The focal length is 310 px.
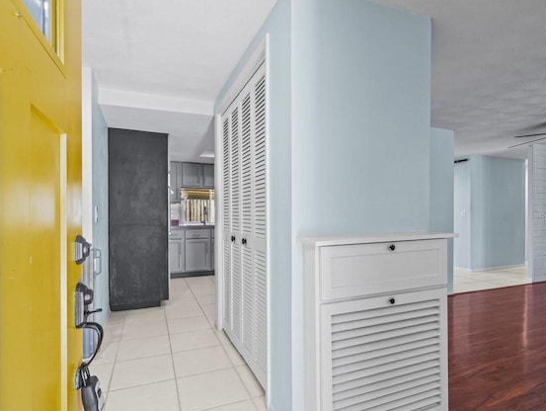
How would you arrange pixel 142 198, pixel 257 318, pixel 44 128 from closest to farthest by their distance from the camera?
pixel 44 128, pixel 257 318, pixel 142 198

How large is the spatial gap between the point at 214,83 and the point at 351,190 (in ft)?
6.35

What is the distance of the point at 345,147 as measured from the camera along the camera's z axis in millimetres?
1739

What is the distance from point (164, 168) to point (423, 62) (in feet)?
10.5

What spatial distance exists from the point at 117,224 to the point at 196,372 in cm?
228

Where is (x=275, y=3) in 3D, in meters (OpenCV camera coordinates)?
(0.02, -1.18, 1.85)

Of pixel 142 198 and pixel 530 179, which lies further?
pixel 530 179

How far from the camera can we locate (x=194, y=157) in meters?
5.94

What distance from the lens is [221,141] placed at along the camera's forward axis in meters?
3.22

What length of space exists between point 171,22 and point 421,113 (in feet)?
5.55

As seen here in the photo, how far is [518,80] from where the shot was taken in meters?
3.05

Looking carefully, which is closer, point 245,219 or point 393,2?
point 393,2

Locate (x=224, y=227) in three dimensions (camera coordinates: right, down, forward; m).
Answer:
(-0.50, 0.23, 3.15)

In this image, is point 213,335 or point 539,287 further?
point 539,287

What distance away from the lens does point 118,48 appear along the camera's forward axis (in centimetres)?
237

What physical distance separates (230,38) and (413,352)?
2.33 m

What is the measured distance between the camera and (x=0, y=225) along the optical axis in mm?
458

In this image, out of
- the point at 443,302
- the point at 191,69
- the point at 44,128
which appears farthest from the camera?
the point at 191,69

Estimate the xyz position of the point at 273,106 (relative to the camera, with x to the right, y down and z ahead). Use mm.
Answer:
(-1, -595, 1887)

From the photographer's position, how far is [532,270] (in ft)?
18.7

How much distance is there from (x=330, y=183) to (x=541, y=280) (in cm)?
635

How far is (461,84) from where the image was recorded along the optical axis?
3.15 m

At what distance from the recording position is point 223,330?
3200 millimetres
